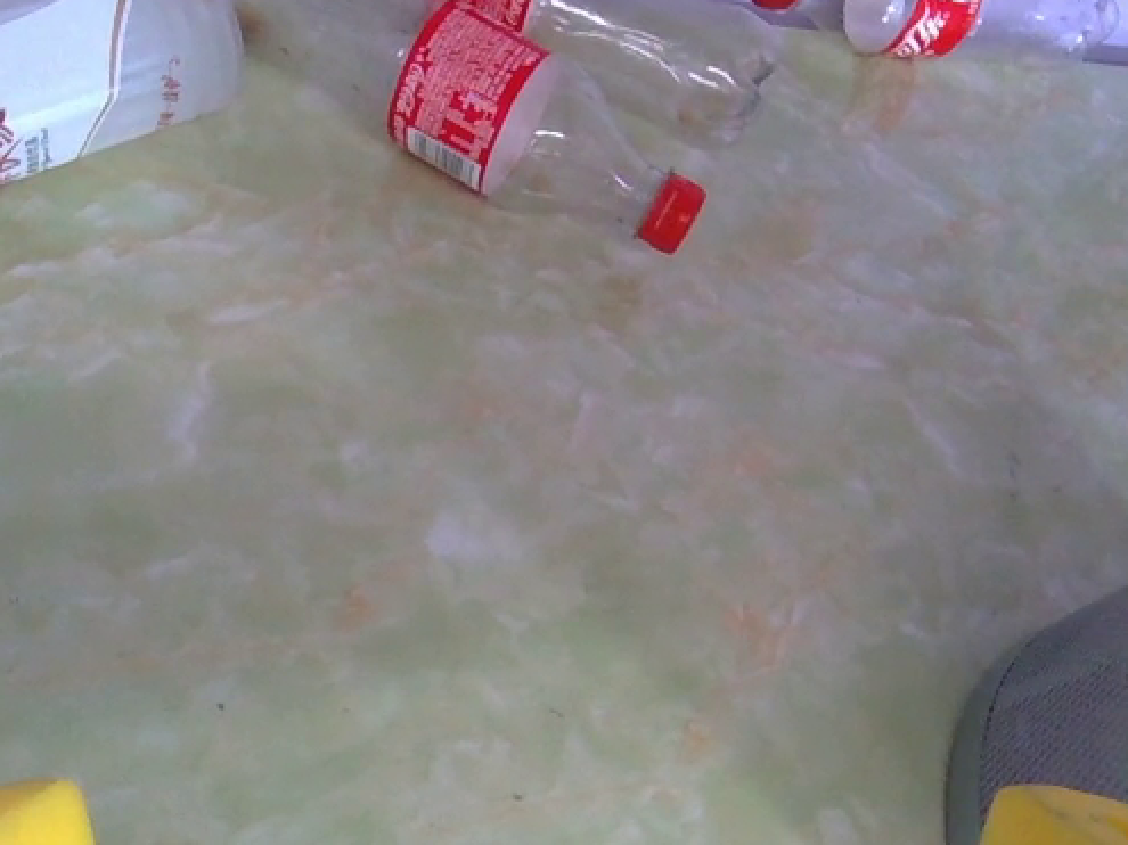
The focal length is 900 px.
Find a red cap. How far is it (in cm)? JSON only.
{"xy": [671, 212], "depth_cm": 36.2}
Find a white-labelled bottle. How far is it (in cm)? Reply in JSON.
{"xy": [3, 74], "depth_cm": 28.5}
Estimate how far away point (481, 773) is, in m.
0.28
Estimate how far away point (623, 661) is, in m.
0.31
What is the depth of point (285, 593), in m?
0.29
